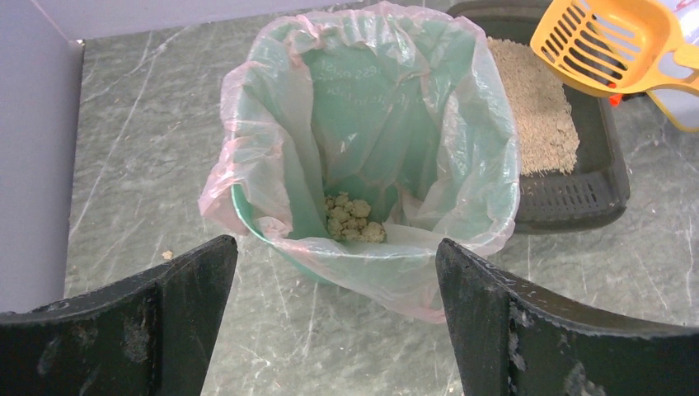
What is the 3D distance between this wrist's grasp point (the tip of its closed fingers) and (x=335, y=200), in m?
0.359

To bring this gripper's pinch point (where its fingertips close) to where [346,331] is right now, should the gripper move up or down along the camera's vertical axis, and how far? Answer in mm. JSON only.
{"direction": "down", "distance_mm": 152}

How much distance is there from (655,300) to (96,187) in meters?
0.810

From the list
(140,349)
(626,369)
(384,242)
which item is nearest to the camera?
(626,369)

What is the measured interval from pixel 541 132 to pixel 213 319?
0.571 m

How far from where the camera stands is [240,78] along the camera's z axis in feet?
0.919

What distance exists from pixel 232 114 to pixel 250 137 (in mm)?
22

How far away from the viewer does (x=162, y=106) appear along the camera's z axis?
22.81 inches

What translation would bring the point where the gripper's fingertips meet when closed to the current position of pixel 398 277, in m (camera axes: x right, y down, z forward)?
(0.040, 0.035, 0.095)

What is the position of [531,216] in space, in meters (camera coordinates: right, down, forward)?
(0.225, 0.020, 0.435)

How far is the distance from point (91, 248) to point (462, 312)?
55.3cm

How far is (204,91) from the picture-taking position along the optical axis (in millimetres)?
589

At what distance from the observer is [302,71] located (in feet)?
1.018

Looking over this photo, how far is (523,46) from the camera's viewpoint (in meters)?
0.596

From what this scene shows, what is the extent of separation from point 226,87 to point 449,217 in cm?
21.5

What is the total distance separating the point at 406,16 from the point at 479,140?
0.124 m

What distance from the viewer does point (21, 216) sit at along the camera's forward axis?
1.505 feet

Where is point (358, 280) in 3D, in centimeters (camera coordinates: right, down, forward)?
(0.7, 5.4, 24.4)

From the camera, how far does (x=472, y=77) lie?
0.290m

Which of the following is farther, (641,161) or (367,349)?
(641,161)

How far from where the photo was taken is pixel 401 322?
464 millimetres

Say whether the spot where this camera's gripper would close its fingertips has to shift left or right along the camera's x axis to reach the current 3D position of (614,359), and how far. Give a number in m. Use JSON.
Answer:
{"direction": "right", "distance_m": 0.044}

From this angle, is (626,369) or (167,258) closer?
(626,369)

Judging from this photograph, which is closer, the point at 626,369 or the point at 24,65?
the point at 626,369

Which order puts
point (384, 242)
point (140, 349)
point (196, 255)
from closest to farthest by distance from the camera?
point (140, 349)
point (196, 255)
point (384, 242)

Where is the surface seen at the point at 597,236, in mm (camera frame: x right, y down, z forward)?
(359, 52, 508)

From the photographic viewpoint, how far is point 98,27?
0.618 m
